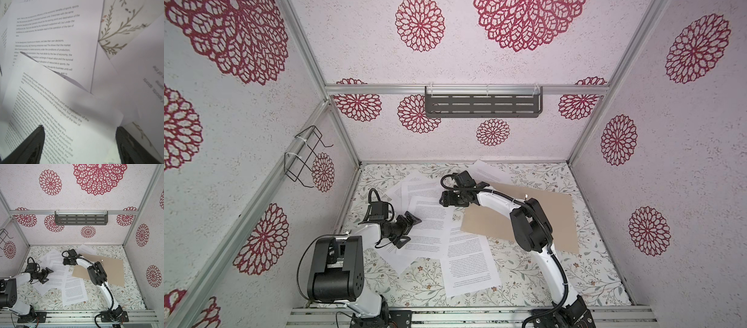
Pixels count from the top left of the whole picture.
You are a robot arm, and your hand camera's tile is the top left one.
What's the left-right separation from the fingertips to the raised sheet @ (63, 108)? Report lengths in inches. Tell me briefly. -> 0.9 inches left, more or less.
Ignoring left-right and up-down, how far ahead of the fingers along the gripper's axis is the raised sheet @ (63, 108)? Report lengths in inches. Answer in a sentence. -> It's 1.5 inches.
